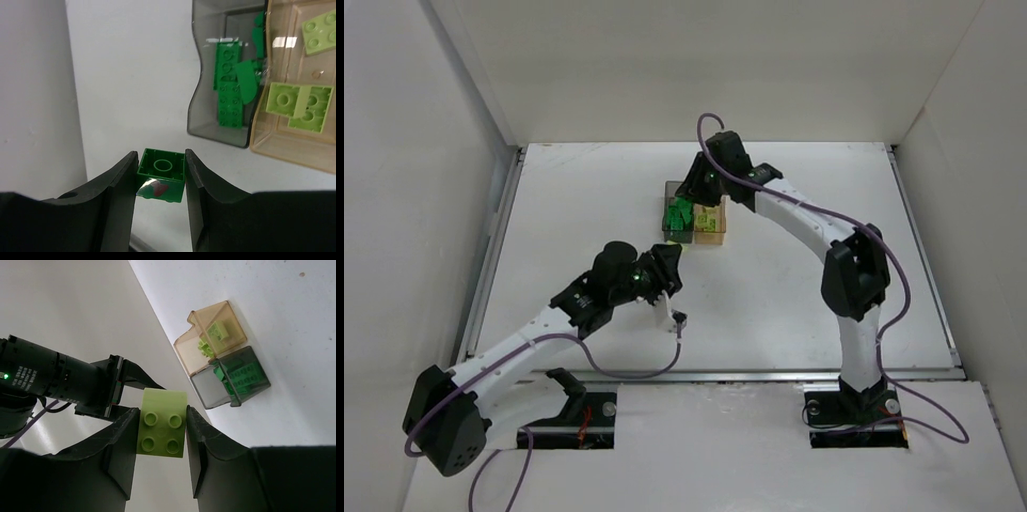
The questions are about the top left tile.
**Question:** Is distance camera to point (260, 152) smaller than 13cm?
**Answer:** No

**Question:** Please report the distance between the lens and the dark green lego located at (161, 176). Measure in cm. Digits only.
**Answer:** 14.2

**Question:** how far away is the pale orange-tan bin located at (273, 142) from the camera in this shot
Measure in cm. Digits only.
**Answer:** 23.9

